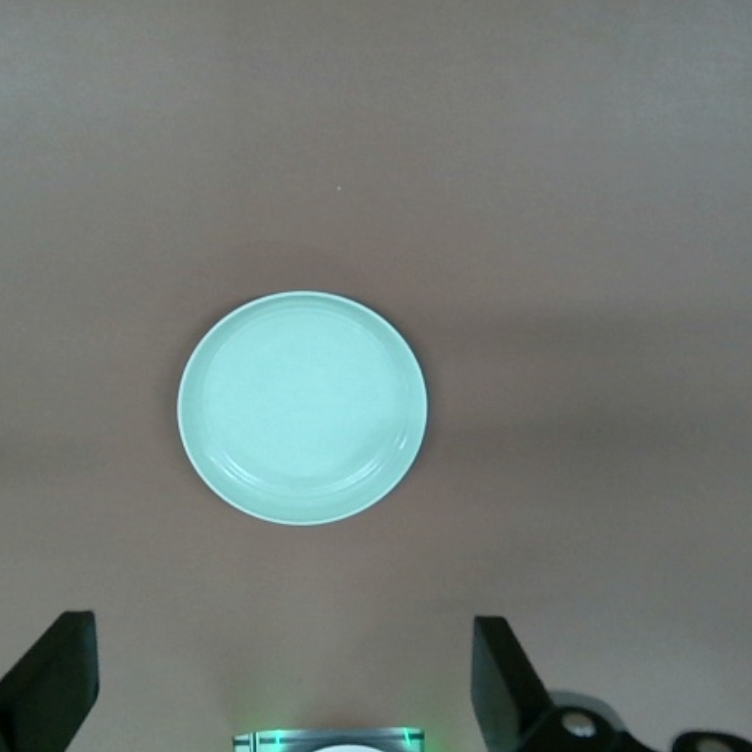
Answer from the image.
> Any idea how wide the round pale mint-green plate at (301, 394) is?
20 cm
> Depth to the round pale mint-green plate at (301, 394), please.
53 cm
